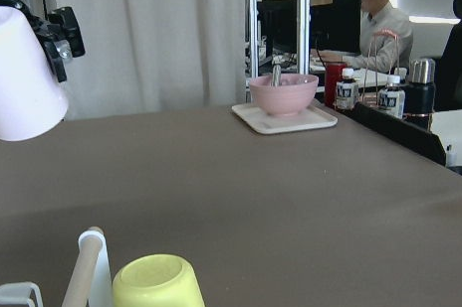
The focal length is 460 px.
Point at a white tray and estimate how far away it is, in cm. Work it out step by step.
Location: (311, 117)
Endpoints: (240, 118), (335, 121)
Span in the image = √((335 - 240)² + (121 - 118)²) = 95 px
Real span ≈ 25.4 cm
Distance from the camera = focal length · real span / span in the image = 460 · 25.4 / 95 = 123.0 cm
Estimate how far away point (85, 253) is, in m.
0.327
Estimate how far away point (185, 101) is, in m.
2.025
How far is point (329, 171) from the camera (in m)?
0.896
